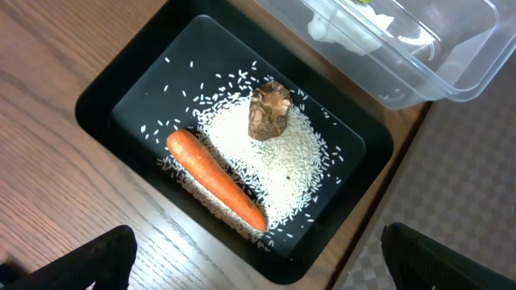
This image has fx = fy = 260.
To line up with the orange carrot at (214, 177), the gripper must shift left.
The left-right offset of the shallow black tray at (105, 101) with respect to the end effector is 6.4 inches to the left.
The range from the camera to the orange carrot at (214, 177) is 10.2 inches.
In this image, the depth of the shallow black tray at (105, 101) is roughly 10.7 inches.
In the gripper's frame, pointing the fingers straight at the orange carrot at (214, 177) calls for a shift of 1.8 inches to the left and 2.8 inches down.
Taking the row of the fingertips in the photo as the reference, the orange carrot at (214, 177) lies above it.
